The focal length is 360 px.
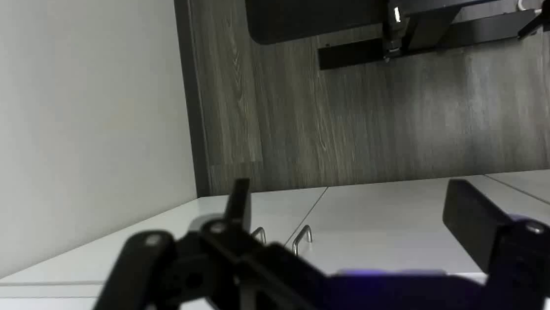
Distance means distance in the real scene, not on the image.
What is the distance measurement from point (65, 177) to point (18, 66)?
25.2 cm

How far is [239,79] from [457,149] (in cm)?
86.6

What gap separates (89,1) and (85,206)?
562 mm

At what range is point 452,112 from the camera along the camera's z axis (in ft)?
4.145

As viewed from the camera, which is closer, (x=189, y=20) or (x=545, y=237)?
(x=545, y=237)

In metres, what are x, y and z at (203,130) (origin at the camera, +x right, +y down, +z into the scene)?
(-0.302, -0.106, 1.537)

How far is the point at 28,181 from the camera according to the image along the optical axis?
2.402ft

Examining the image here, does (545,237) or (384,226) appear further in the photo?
(384,226)

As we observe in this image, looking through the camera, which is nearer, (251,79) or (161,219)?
(161,219)

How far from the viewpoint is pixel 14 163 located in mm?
709

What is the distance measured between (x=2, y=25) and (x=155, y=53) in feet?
2.012

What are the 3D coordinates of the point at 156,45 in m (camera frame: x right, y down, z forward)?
(-0.437, -0.405, 1.341)

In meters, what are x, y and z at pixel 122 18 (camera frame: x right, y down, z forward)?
(-0.480, -0.431, 1.140)

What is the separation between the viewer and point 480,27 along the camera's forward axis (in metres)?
1.179

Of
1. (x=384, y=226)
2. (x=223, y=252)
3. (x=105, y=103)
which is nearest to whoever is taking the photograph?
(x=223, y=252)

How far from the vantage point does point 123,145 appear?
1055 millimetres

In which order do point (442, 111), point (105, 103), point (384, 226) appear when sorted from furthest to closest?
point (442, 111), point (105, 103), point (384, 226)

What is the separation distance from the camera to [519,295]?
0.079 m

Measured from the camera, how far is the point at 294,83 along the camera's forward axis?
1.414 meters

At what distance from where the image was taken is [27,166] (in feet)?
2.410

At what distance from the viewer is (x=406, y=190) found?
1.031 metres

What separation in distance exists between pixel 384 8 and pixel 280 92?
37.86 inches

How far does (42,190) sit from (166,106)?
2.106 ft
